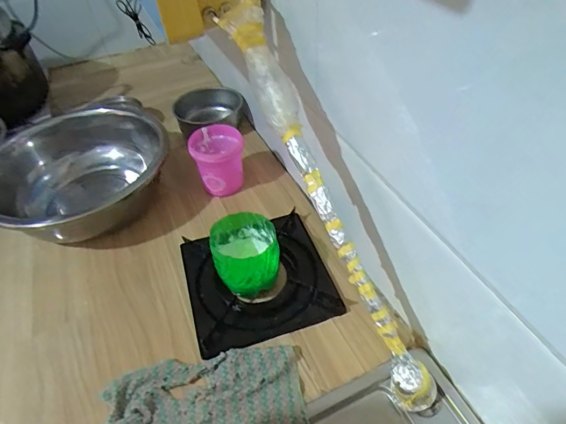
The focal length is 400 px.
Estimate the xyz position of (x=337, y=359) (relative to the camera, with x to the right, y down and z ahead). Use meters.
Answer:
(0.072, 0.195, 0.523)

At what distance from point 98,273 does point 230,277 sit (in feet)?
0.807

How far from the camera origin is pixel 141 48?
1.128m

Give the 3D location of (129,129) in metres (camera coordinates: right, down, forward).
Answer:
(-0.348, -0.188, 0.903)

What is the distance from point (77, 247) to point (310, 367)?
0.441 metres

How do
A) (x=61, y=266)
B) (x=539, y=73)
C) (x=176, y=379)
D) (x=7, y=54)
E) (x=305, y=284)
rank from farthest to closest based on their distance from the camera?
(x=7, y=54), (x=61, y=266), (x=305, y=284), (x=176, y=379), (x=539, y=73)

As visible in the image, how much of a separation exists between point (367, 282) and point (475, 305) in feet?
0.485

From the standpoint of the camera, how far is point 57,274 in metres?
0.650

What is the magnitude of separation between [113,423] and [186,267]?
24.0 cm

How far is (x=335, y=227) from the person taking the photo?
45.4 centimetres

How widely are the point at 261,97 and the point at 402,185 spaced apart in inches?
8.35

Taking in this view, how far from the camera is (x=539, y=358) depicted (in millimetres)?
435

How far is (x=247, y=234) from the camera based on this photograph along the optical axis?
603 millimetres

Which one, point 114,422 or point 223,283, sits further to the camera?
point 223,283

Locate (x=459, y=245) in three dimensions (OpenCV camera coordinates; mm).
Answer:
(220, 42, 493)

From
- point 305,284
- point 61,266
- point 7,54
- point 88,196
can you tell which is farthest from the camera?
point 7,54

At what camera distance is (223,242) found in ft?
1.955

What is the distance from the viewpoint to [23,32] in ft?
3.117

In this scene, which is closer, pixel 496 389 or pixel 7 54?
pixel 496 389

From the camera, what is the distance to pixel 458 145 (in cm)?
47.9

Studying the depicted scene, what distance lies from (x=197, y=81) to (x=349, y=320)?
2.610 ft

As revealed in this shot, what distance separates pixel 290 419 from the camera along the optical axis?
0.460 metres

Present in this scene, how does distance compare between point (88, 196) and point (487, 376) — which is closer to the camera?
point (487, 376)
